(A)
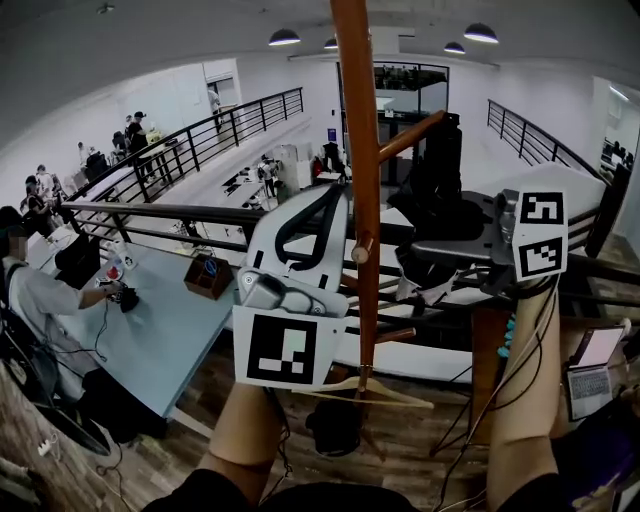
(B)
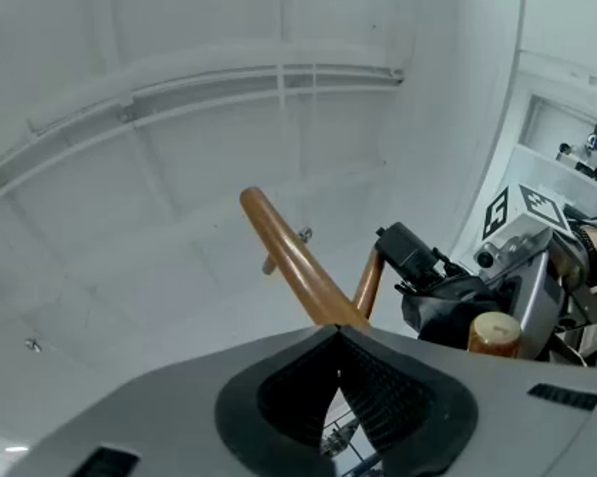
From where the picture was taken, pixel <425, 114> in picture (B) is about 189cm away.
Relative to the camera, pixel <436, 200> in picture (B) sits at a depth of 220cm.
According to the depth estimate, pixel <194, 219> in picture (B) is 222cm from the camera.
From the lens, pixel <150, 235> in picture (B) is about 208cm away.
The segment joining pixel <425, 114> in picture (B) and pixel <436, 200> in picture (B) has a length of 102cm.
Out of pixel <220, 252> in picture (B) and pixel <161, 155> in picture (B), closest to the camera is pixel <161, 155> in picture (B).
